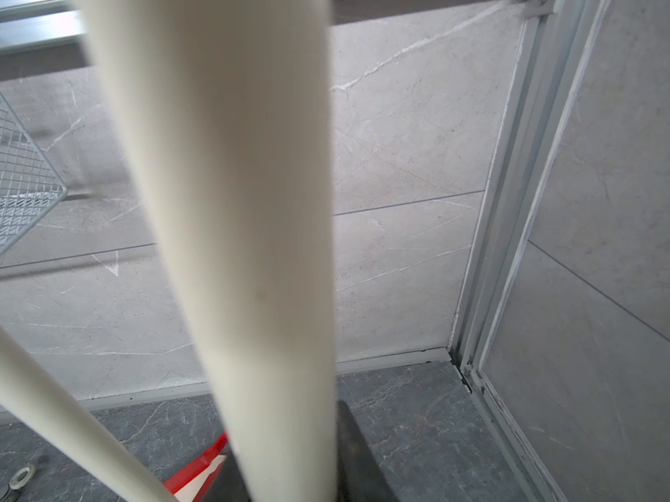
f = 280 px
The photo places point (588, 182) at a depth of 25.1 centimeters.
The photo places point (560, 167) at a depth of 27.1 centimeters.
Taking depth into account, point (588, 182) and point (560, 167) are 2.6 centimeters apart.
